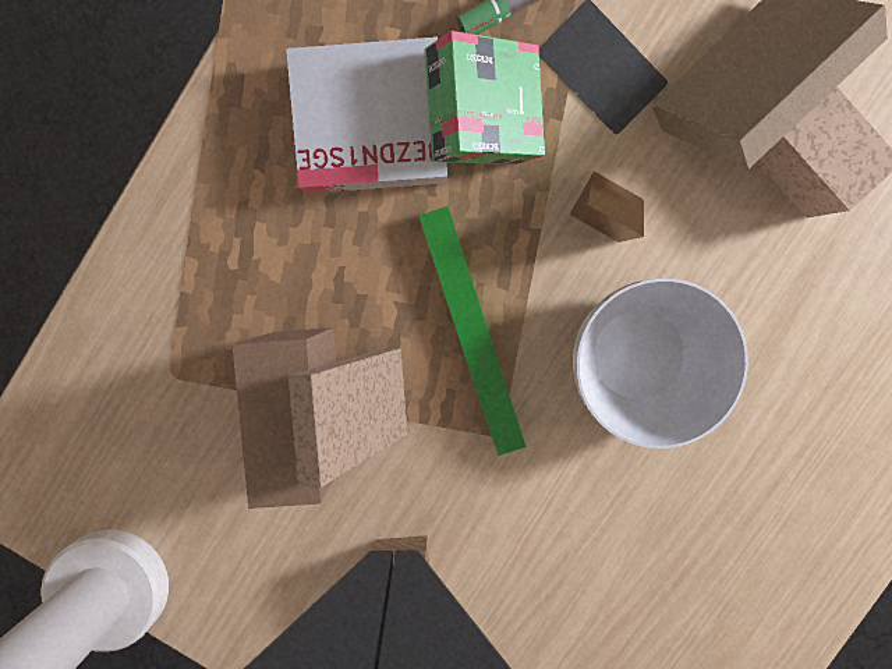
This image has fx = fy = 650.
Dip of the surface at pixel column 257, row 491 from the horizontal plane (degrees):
0°
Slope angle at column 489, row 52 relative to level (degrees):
32°
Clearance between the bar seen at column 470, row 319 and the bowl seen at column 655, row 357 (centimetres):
5.0 cm
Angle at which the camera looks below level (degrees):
85°
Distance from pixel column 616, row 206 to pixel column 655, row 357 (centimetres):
12.3 cm
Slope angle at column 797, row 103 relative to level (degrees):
40°
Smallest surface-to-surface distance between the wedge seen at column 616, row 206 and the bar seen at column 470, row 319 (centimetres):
8.5 cm
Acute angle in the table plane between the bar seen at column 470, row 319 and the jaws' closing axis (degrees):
72°
